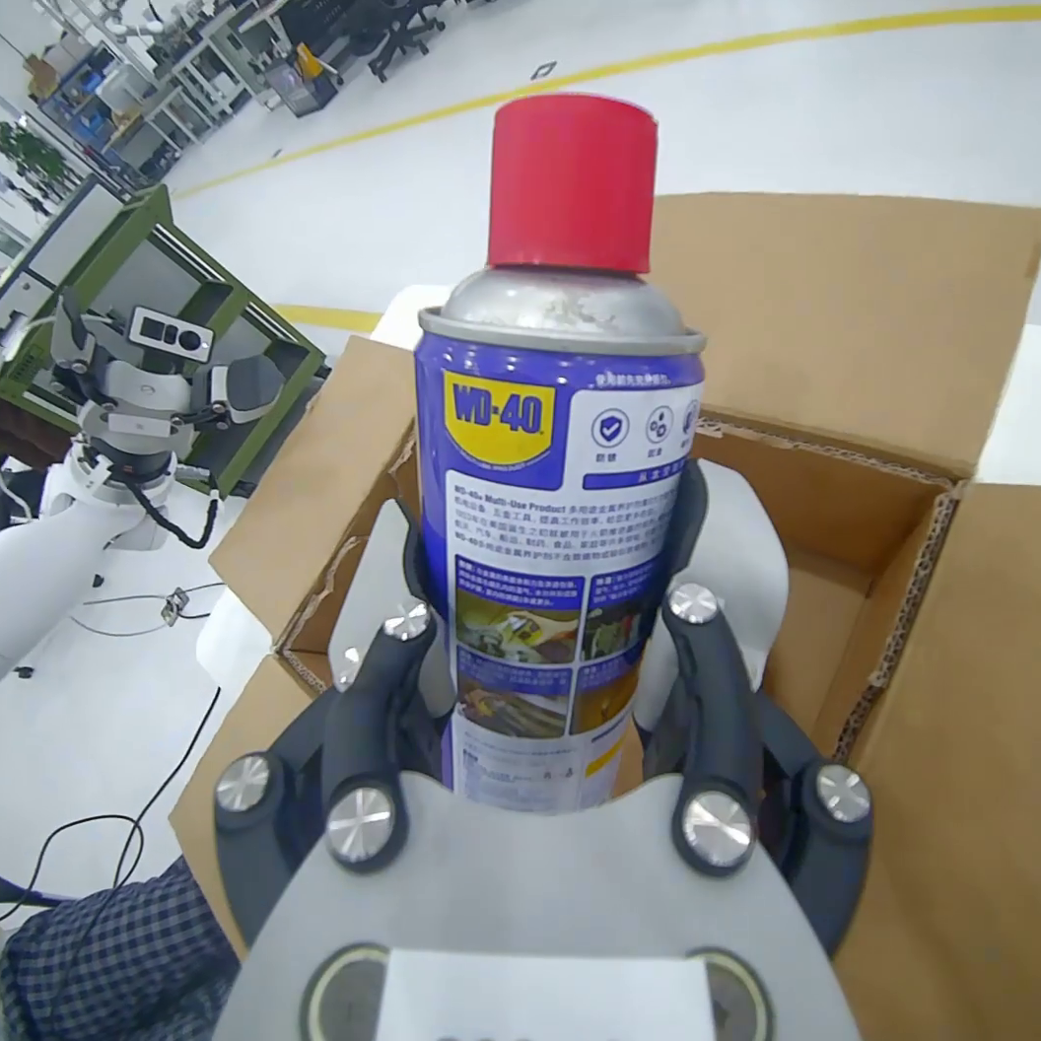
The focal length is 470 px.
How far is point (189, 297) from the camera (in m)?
1.35
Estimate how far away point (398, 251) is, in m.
1.95
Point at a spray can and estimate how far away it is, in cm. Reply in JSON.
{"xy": [560, 464], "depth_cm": 8.3}
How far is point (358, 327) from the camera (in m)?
1.78
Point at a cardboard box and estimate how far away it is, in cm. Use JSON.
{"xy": [861, 326], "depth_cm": 20.2}
